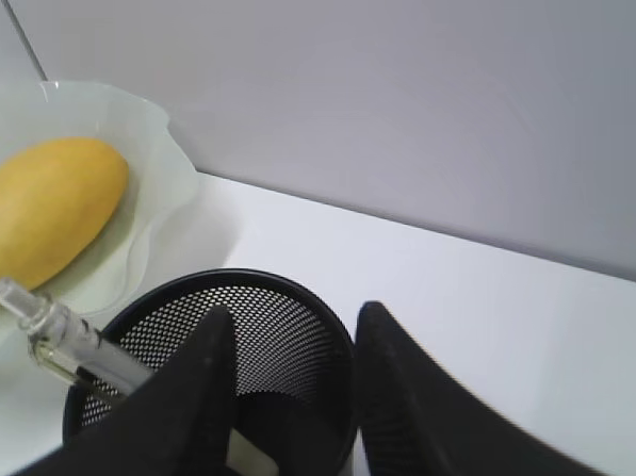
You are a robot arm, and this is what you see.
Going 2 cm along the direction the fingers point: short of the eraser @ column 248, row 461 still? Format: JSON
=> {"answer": true}
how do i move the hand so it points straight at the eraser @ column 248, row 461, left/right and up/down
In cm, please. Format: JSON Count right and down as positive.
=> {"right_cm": -2, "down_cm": 7}
